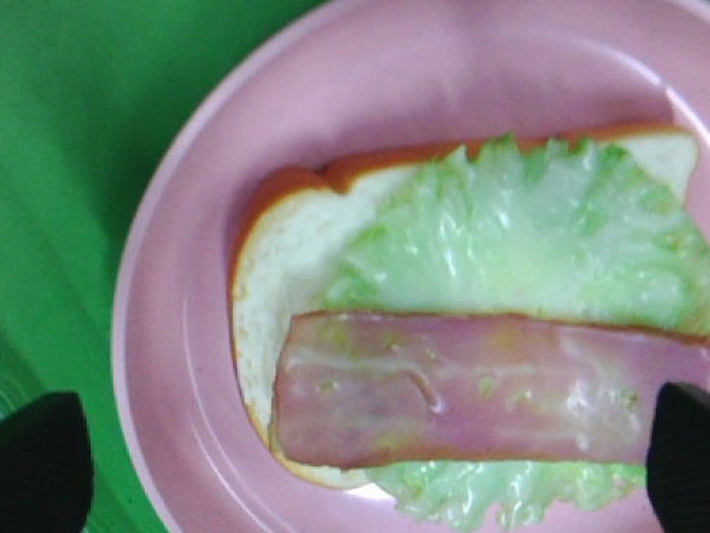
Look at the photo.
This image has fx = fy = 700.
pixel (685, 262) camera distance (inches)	7.8
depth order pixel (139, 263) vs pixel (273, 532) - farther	pixel (273, 532)
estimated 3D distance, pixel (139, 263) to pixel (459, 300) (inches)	3.4
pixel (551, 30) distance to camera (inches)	7.4
